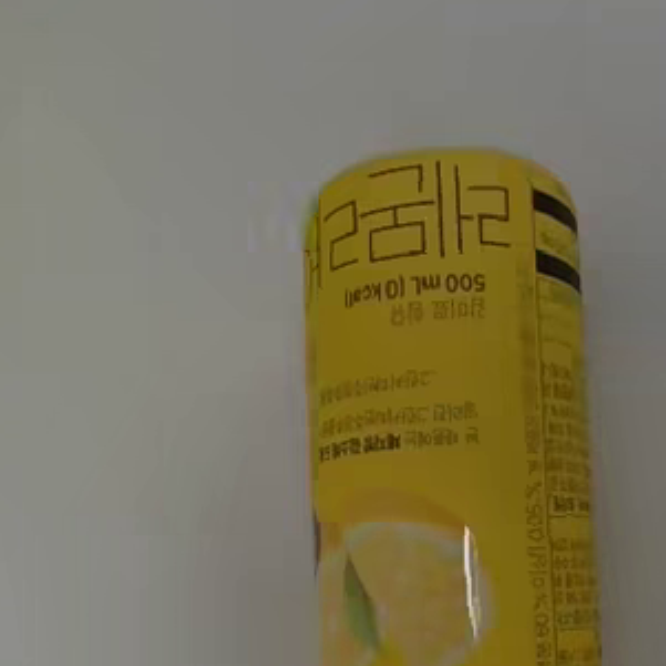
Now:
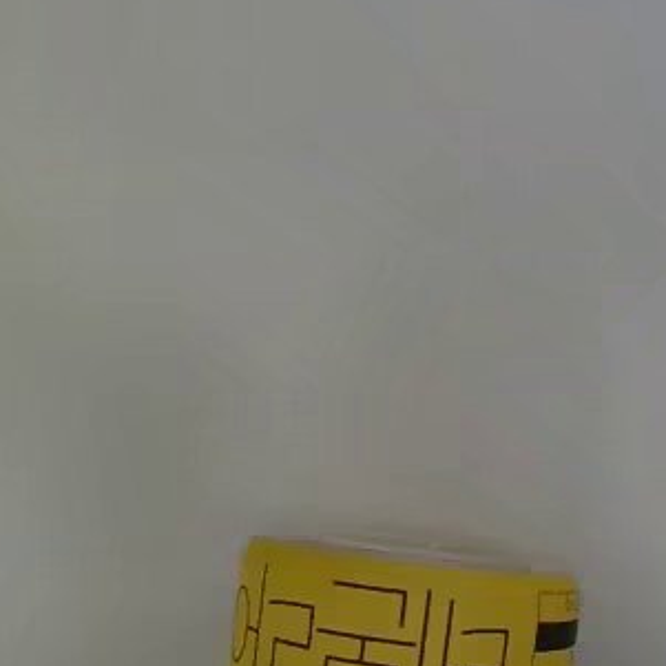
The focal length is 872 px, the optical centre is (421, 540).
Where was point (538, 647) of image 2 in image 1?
[536, 207]
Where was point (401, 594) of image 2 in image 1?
[417, 167]
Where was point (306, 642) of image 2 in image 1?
[353, 229]
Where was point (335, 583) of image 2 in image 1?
[368, 176]
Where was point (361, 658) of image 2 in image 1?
[395, 222]
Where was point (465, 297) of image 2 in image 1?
[458, 70]
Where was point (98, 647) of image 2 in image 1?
[213, 410]
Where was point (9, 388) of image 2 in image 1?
[121, 232]
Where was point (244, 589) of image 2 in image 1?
[307, 238]
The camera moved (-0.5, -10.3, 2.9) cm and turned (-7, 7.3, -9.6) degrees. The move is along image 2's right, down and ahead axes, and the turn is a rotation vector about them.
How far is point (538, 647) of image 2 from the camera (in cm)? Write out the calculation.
Match in image 1: (536, 207)
Lens distortion: small
With the camera's turn undone = (536, 207) rotated by (7, -7.3, 9.6) degrees = (493, 100)
Disparity in y = 100 - 647 = -547 px
Pixels from centre = 100 - 540 = -440 px
Depth = (focal length * move down - pixels from centre * move ahead) / disparity = (872 * (-10.3) - (-440) * 2.9) / (-547) = (-8981.6 - (-1276)) / (-547) = -7705.6 / (-547) = 14.1 cm
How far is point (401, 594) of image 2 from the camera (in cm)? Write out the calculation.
Match in image 1: (417, 167)
Lens distortion: small
With the camera's turn undone = (417, 167) rotated by (7, -7.3, 9.6) degrees = (378, 27)
Disparity in y = 27 - 594 = -567 px
Pixels from centre = 27 - 540 = -513 px
Depth = (focal length * move down - pixels from centre * move ahead) / disparity = (872 * (-10.3) - (-513) * 2.9) / (-567) = (-8981.6 - (-1487.7)) / (-567) = -7493.9 / (-567) = 13.2 cm
